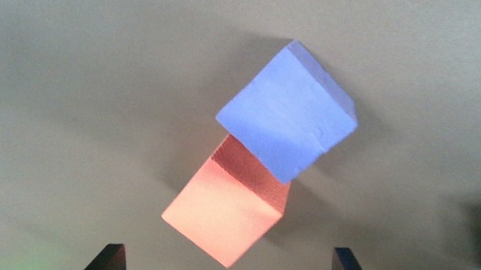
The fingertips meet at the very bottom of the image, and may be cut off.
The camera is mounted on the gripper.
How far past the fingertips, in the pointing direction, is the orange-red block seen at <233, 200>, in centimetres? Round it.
Something like 6 cm.
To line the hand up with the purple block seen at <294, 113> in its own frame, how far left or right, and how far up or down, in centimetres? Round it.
Move the gripper 3 cm right and 7 cm up.
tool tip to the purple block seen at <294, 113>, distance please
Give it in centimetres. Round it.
About 9 cm straight-line.
